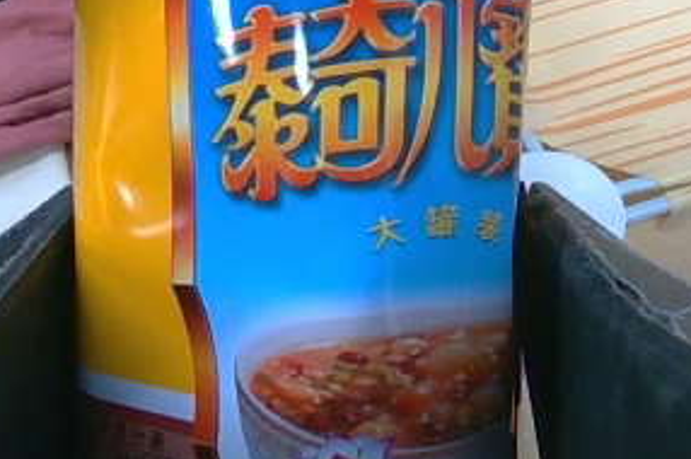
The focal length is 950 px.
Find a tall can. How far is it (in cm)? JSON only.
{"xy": [305, 42], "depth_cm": 9.8}
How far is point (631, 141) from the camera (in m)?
0.229
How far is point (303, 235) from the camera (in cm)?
9.9
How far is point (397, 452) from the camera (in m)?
0.101
